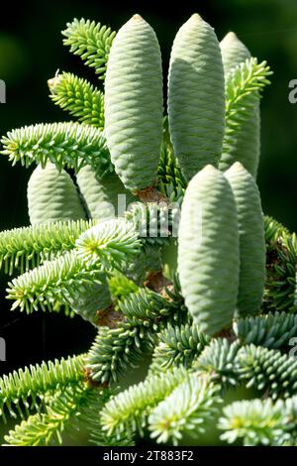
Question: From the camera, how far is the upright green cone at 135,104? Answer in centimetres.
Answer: 82.0 centimetres.

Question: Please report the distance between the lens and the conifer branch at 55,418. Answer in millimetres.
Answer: 829 millimetres, roughly.

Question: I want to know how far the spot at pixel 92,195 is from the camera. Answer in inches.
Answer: The camera is 34.7 inches from the spot at pixel 92,195.

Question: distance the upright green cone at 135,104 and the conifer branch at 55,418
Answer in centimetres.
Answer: Roughly 20.4 centimetres in a straight line.

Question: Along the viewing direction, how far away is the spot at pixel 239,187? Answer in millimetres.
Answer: Maybe 796 millimetres.

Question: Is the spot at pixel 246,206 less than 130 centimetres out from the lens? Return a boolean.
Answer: True

